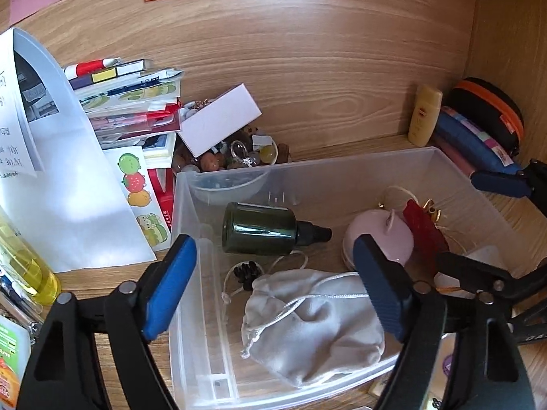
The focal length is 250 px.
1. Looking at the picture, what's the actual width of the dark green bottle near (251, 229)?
Close to 3.9 cm.
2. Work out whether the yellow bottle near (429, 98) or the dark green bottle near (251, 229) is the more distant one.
Probably the yellow bottle.
